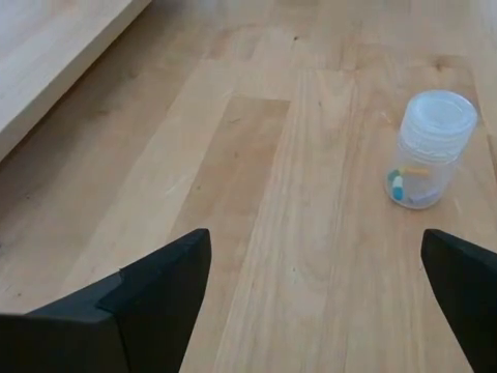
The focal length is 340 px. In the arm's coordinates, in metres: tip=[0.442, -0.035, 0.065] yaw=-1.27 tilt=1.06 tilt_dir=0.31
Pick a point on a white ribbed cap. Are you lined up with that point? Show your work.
White ribbed cap: pixel (440, 118)
Where the gripper would land, going straight down: (308, 321)
Error right in the image ≈ 0.062 m
Error up in the image ≈ 0.069 m
Image right, in the arm's axes = (cos(yaw), sin(yaw)) = (cos(-1.27), sin(-1.27)) = (0.296, -0.955)
Image up, in the arm's axes = (-sin(yaw), cos(yaw)) = (0.955, 0.296)
Move = error right · image right + error up · image up = 0.062 · (0.296, -0.955) + 0.069 · (0.955, 0.296) = (0.084, -0.039) m
New position = tip + move = (0.442, -0.035) + (0.084, -0.039) = (0.526, -0.074) m
Length of the move = √(0.084² + (-0.039)²) = 0.093 m
Lined up (within 0.02 m)? 0.093 ≥ 0.02, so no
